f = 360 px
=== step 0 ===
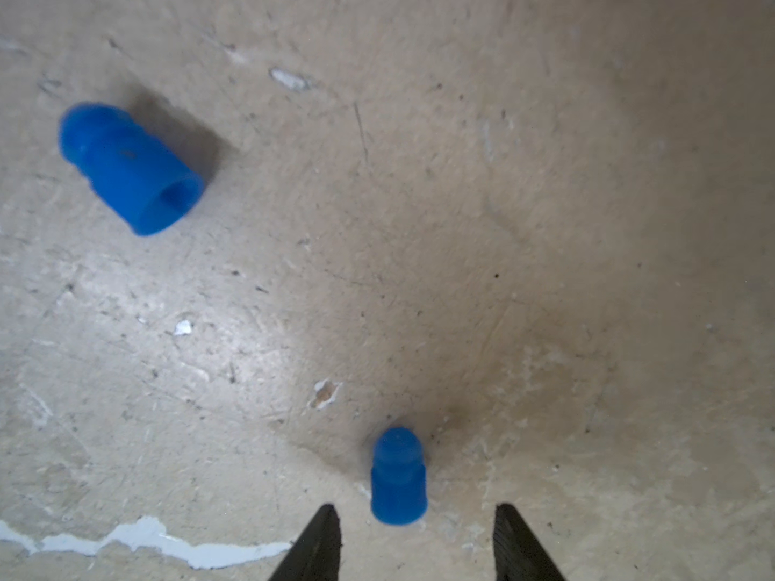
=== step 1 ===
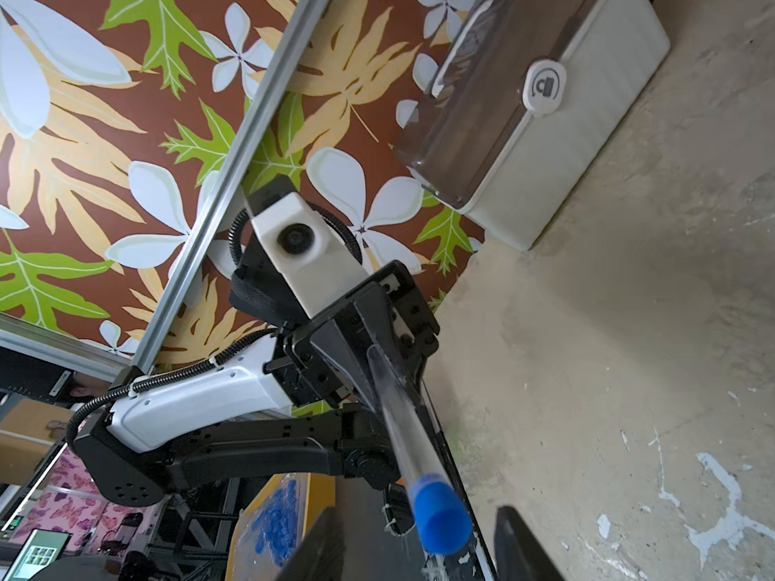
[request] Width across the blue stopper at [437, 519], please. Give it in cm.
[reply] 1.3 cm
